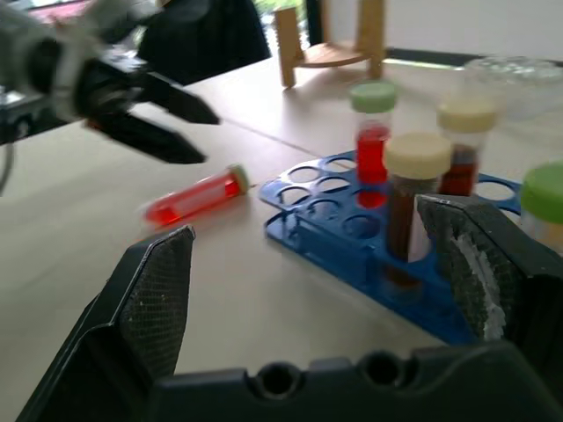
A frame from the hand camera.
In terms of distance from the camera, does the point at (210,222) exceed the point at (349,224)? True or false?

true

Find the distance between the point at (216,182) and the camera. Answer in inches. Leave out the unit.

14.2

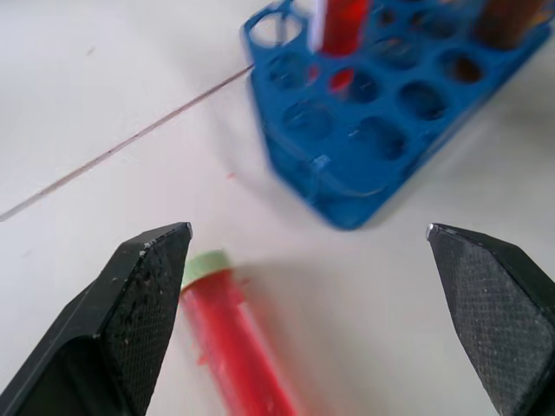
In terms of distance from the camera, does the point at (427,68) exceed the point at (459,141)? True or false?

false

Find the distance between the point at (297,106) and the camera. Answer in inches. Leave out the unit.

7.2

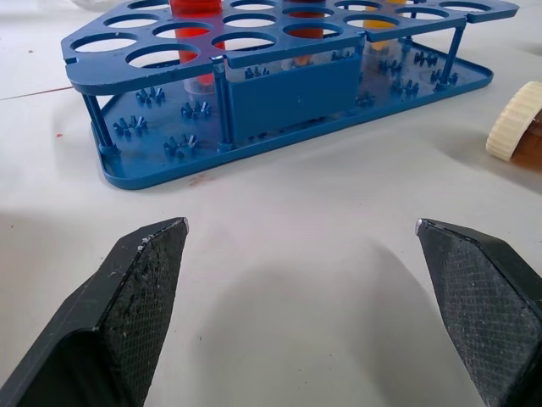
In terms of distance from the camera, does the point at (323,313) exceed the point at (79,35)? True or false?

false

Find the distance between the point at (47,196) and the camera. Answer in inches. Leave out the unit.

5.5

